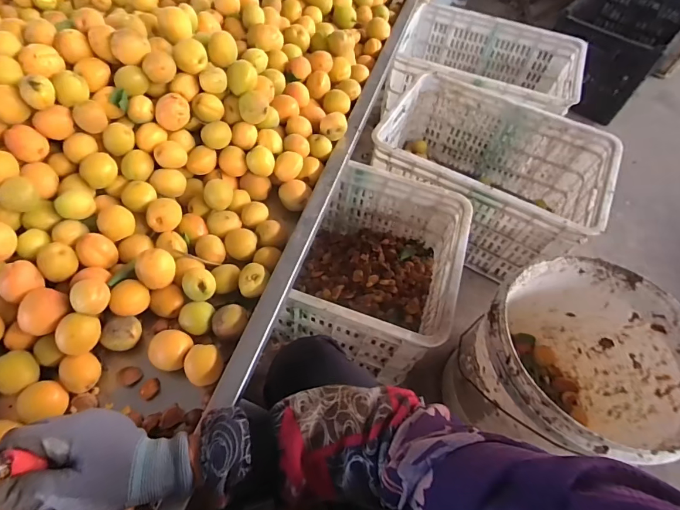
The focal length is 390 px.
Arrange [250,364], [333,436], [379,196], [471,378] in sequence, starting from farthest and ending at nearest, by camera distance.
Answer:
[379,196]
[471,378]
[250,364]
[333,436]

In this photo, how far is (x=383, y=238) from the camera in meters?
0.997

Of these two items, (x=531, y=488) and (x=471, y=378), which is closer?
(x=531, y=488)

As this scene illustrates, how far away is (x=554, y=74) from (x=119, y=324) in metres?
1.553

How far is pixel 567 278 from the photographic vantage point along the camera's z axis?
2.502ft

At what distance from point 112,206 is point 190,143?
147 millimetres

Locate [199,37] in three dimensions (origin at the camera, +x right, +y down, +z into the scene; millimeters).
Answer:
(-207, -318, 554)

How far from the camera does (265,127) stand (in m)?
0.613

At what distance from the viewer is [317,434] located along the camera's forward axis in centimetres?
34.5

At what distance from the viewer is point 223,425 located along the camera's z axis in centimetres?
32.2

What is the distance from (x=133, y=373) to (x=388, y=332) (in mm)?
397

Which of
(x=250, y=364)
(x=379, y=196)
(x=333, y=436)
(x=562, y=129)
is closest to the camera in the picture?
(x=333, y=436)

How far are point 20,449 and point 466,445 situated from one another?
32.6 cm

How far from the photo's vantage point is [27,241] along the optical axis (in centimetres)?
45.8

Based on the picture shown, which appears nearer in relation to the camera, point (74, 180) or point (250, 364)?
point (250, 364)

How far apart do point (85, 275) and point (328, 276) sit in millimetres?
570

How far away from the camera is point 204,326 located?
464mm

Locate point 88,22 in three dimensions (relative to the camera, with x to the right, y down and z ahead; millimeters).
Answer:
(-347, -320, 510)

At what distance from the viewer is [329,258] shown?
100.3 cm

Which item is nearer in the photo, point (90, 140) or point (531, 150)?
point (90, 140)

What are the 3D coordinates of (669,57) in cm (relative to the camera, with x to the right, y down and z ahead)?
(139.1, -83.7, 177.7)

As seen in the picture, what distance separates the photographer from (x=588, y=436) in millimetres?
552

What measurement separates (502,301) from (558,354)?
37.3 cm
